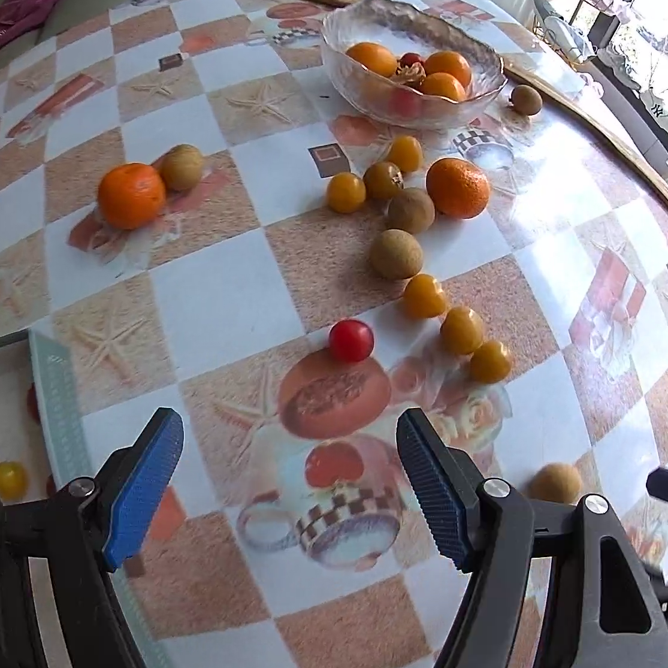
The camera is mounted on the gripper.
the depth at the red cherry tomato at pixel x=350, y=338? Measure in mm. 161 millimetres
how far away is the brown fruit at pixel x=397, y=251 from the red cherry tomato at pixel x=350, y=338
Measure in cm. 4.6 centimetres
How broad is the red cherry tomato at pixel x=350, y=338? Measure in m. 0.020 metres
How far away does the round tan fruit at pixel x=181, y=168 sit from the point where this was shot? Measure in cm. 18.5 centimetres
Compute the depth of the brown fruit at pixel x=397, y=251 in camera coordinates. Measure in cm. 16.5 centimetres
